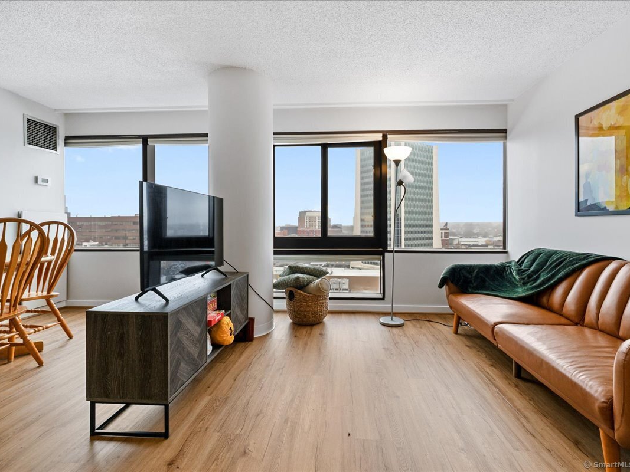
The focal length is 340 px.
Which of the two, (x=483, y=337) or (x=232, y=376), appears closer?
(x=232, y=376)

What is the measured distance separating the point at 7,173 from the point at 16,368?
225cm

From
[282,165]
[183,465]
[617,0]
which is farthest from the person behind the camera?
[282,165]

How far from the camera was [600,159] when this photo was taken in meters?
2.40

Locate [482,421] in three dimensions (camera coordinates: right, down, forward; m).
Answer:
(0.86, 0.95, 1.71)

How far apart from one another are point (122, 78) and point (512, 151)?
4126 mm

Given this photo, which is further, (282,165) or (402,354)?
(282,165)

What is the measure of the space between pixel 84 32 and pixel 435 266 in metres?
3.83

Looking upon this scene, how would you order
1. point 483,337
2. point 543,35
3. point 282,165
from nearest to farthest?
point 543,35, point 483,337, point 282,165

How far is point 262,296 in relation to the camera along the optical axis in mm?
3189

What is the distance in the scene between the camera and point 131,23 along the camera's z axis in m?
2.44

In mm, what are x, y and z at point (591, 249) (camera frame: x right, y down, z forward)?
(2121, 102, 2527)

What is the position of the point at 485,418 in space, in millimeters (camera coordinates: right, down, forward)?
(889, 950, 1737)

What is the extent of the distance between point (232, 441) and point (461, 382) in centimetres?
144

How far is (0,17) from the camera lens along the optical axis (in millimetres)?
2413

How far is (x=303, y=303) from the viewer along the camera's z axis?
11.3 feet

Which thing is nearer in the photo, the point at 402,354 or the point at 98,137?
the point at 402,354

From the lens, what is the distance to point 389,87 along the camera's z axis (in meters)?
3.40

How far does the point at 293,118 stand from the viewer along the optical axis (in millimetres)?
4053

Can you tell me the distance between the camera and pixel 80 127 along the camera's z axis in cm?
437

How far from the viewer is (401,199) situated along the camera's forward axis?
3626 millimetres

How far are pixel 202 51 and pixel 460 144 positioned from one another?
292 centimetres

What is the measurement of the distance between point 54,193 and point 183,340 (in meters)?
3.58
